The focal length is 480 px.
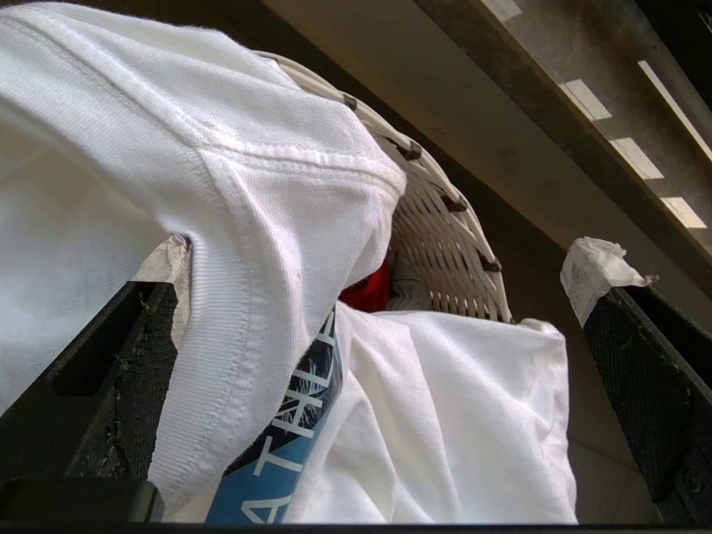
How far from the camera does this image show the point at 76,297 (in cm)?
11.6

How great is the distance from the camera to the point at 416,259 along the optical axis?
301mm

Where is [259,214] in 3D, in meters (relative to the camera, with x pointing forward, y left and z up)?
(0.113, 0.023, 0.012)

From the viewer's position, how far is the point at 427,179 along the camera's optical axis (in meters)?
0.242

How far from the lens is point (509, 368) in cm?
24.8

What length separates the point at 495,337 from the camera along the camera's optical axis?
0.249 metres

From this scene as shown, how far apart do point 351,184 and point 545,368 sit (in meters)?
0.181

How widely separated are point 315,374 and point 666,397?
107 millimetres

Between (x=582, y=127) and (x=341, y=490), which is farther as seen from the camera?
(x=582, y=127)

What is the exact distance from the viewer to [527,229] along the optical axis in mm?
670

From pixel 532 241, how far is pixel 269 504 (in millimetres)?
620

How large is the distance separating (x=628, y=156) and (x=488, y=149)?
0.142 meters

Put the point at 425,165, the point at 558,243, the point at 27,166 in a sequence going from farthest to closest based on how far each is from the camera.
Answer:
1. the point at 558,243
2. the point at 425,165
3. the point at 27,166

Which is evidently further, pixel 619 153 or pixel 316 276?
pixel 619 153

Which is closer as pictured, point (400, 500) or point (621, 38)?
point (400, 500)

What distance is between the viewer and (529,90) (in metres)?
0.378

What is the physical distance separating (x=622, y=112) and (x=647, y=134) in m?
0.040

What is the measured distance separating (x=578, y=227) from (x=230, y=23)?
46.5 cm

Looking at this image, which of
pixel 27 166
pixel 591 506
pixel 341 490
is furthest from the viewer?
pixel 591 506

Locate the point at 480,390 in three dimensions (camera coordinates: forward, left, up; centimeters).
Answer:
(23.2, -5.9, -5.9)

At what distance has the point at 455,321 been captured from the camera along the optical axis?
0.810 ft

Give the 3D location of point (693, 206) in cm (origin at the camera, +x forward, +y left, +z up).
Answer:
(47.6, -32.9, 5.9)

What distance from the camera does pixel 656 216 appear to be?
472mm
